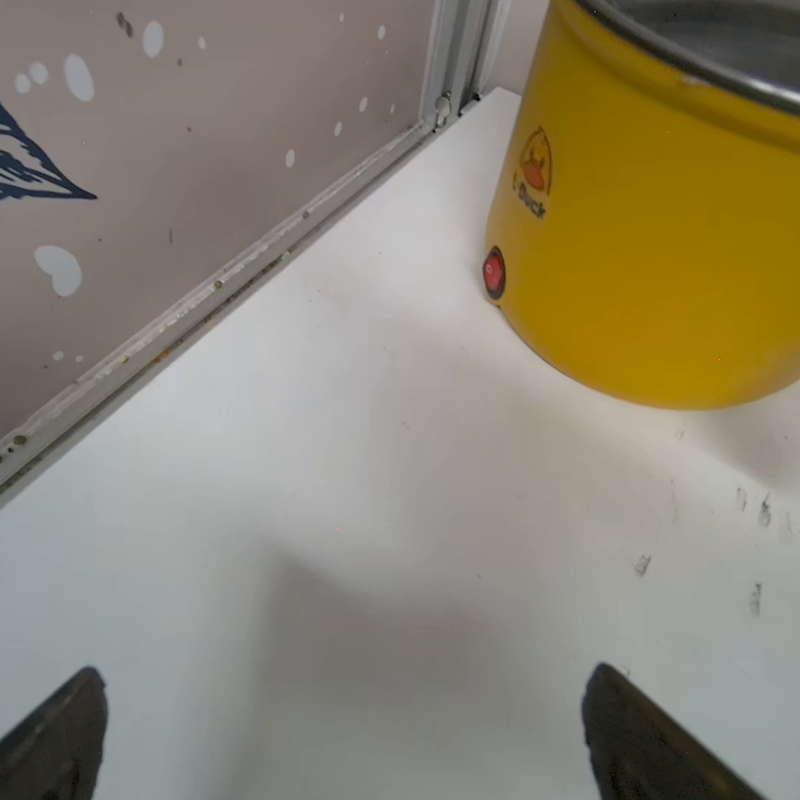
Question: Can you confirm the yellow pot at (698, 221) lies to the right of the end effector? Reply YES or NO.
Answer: YES

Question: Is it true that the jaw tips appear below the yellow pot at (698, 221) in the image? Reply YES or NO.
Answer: YES

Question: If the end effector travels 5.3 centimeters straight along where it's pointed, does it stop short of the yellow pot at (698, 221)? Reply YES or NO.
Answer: YES

